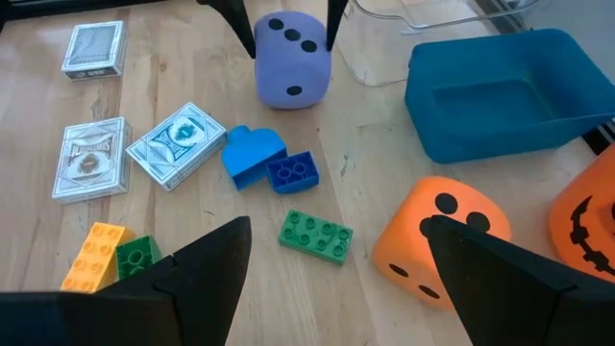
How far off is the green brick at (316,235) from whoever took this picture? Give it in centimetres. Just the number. 28.5
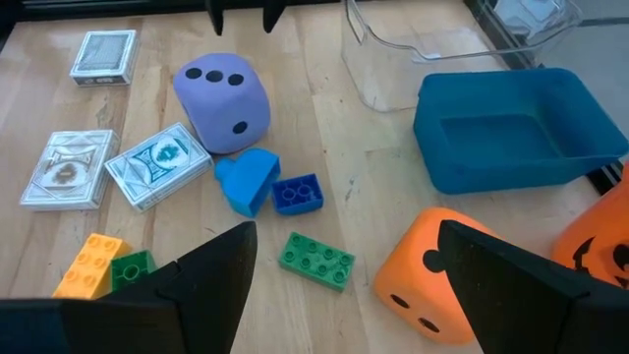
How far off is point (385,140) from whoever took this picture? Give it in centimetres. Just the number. 38.5
